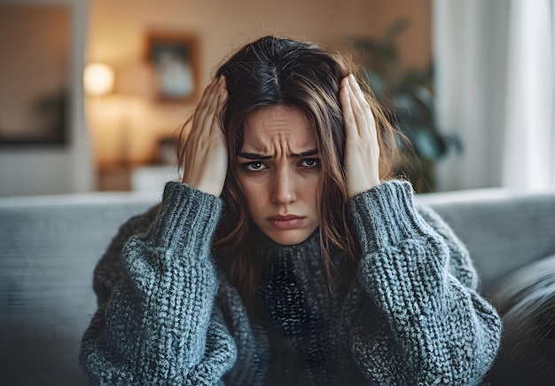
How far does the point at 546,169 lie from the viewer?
2309 mm

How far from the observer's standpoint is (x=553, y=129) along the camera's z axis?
2.21 meters

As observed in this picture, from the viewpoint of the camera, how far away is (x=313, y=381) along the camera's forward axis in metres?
1.10

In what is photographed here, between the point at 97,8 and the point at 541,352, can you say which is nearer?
the point at 541,352

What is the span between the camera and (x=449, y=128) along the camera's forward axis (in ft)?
10.3

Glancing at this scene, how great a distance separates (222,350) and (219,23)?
439cm

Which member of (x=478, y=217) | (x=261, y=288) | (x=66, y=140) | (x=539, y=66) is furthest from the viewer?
(x=66, y=140)

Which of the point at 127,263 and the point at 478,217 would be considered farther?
the point at 478,217

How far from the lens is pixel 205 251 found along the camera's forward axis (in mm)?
982

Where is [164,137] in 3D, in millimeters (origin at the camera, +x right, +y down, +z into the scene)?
(-937, -463, 4953)

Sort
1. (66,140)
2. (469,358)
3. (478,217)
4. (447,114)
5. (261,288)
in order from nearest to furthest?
(469,358), (261,288), (478,217), (447,114), (66,140)

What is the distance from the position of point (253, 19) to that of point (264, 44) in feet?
13.9

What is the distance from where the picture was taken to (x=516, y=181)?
2.47m

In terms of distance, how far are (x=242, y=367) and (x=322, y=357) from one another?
0.15 metres

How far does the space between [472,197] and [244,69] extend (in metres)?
0.80

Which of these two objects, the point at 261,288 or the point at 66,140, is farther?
the point at 66,140

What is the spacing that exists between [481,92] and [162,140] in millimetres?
2768

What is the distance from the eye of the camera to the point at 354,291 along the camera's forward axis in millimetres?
1040

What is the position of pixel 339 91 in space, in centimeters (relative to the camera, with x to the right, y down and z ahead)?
(11, -17, 103)

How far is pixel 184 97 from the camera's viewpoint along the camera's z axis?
16.5ft

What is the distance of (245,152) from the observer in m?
0.98

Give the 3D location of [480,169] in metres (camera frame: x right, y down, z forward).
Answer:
(0.97, -0.11, 2.84)

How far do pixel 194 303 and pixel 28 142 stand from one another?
359cm
